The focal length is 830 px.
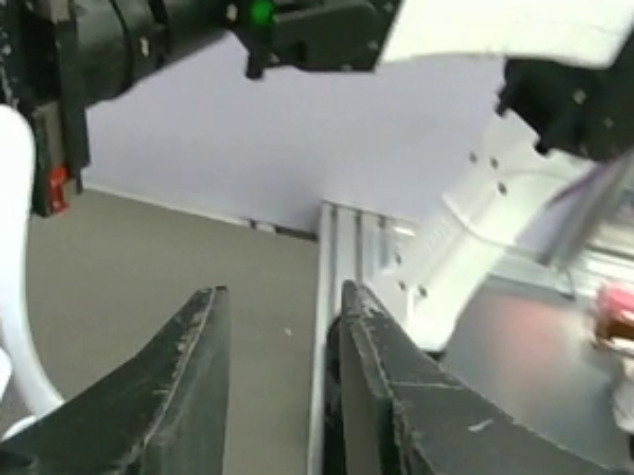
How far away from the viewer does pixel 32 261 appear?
81.4 cm

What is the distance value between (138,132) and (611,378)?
1.928 ft

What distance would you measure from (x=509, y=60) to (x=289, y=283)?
1.326ft

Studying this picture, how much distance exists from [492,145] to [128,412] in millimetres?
528

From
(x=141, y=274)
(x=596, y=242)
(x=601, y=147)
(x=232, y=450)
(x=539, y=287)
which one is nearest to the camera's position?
(x=601, y=147)

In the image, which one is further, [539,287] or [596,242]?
[596,242]

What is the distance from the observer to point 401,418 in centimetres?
8.8

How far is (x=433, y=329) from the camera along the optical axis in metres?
0.658

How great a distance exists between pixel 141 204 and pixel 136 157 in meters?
0.072

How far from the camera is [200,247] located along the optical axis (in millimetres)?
897

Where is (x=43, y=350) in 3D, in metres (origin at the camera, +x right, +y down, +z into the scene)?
(-0.247, 0.102, 0.740)

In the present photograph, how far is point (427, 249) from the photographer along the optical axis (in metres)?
0.632

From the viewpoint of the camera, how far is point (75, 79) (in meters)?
0.298

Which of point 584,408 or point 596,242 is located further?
point 596,242

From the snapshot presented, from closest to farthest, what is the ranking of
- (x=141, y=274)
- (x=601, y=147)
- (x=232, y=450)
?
(x=601, y=147) → (x=232, y=450) → (x=141, y=274)

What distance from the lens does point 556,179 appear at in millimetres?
582

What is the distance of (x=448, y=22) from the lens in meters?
0.426

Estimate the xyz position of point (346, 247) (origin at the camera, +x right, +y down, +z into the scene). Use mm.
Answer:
(33, 10, 961)

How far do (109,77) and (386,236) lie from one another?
27.21 inches

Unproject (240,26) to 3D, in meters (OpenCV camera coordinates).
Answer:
(-0.035, -0.096, 0.373)

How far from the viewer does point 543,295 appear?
3.234ft

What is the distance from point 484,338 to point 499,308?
0.183ft
